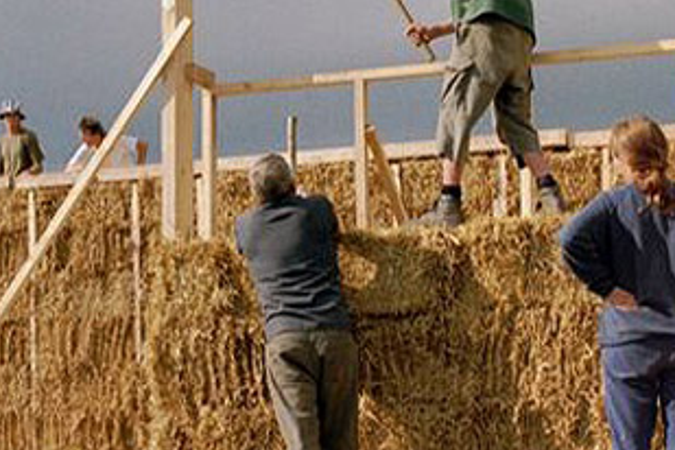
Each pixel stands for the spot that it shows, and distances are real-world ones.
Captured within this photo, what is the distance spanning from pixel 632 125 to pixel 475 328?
49.8 inches

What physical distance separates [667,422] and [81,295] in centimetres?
697

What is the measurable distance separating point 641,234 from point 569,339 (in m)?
0.96

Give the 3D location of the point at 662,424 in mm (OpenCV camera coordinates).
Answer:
(1213, 747, 5321)

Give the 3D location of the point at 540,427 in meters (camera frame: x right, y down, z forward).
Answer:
(0.81, 0.81, 5.68)

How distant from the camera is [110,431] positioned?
10.8 m

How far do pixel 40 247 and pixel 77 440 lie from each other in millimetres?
4945

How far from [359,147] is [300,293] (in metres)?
1.35

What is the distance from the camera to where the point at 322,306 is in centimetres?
558

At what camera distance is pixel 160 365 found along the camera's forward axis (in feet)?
19.7

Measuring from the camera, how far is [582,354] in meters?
5.67

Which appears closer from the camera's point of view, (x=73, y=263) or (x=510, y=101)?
(x=510, y=101)

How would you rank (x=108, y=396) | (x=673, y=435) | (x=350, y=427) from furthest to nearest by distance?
(x=108, y=396) > (x=350, y=427) > (x=673, y=435)

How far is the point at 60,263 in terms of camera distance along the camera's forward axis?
11134mm

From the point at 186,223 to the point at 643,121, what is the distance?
244 centimetres

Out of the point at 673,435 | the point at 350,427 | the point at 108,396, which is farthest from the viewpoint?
the point at 108,396

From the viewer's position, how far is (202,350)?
5.98 meters

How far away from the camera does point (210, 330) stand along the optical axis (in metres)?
5.97

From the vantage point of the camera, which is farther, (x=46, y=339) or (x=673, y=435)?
(x=46, y=339)

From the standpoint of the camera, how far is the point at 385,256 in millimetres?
5862

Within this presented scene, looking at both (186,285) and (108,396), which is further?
(108,396)

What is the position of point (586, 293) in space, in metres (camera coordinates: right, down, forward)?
(0.99, 0.27, 5.66)

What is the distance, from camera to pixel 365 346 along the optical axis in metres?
5.87
